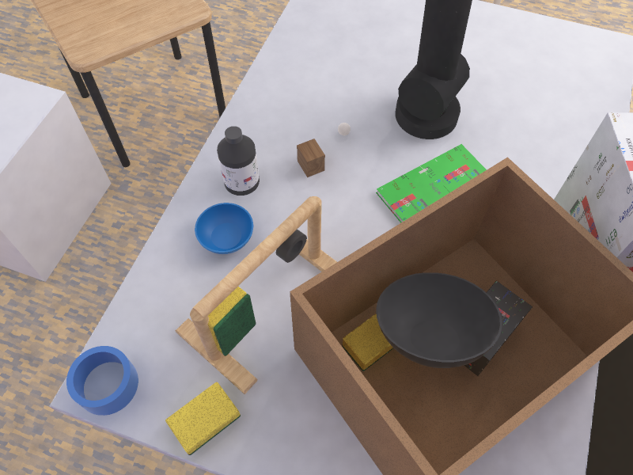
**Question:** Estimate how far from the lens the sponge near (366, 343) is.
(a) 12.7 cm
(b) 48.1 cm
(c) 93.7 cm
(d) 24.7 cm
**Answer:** c

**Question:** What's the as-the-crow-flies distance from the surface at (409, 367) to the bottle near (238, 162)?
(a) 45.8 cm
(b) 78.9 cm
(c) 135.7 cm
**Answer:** a

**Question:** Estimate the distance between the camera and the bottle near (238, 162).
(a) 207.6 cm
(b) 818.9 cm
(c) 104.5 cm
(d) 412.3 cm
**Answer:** c

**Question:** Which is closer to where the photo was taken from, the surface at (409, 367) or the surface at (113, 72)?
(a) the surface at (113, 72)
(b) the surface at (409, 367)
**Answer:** b

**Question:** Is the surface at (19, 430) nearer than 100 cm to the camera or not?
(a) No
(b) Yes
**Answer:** a

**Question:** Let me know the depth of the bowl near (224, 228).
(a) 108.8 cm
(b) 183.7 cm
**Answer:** a

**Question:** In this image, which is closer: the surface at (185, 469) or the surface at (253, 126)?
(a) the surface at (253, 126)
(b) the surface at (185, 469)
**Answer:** a

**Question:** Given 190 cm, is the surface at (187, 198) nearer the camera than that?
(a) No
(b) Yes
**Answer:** b

